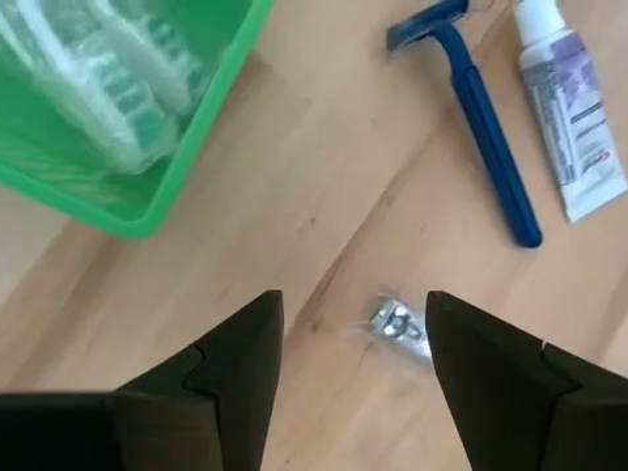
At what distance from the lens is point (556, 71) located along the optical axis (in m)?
0.179

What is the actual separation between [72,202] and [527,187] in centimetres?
18.6

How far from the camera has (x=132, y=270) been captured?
163 mm

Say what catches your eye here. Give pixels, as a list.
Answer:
- small clear packet [394, 325]

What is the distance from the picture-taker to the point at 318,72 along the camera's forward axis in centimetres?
17.7

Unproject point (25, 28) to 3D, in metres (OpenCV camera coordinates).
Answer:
(-0.077, -0.056, 0.114)

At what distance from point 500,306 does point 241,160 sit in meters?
0.134

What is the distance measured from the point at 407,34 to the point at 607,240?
14.1 centimetres

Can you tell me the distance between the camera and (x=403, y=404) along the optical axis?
0.608 ft

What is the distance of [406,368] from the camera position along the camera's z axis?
18.5 cm

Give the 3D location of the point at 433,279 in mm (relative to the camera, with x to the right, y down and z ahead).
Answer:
(53, 20, 188)

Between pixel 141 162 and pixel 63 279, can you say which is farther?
pixel 63 279

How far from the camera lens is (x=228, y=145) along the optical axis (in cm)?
17.0

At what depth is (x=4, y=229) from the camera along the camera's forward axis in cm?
15.4

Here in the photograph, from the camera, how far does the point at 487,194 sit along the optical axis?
7.60 inches

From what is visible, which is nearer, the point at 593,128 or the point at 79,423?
the point at 79,423

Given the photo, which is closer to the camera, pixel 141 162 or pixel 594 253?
pixel 141 162

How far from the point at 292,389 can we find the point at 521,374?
0.126 metres
